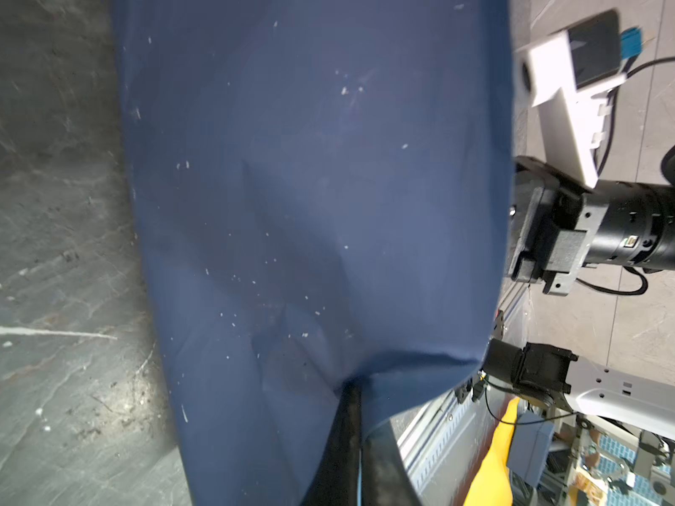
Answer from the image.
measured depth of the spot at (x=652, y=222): 6.4 inches
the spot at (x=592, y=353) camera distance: 26.3 inches
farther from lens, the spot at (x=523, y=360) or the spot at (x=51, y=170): the spot at (x=523, y=360)
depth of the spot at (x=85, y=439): 6.4 inches
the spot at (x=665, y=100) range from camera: 17.7 inches
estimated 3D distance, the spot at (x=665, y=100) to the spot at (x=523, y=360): 20.0 inches
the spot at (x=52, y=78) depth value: 5.3 inches
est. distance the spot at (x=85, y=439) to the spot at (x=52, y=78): 6.5 inches
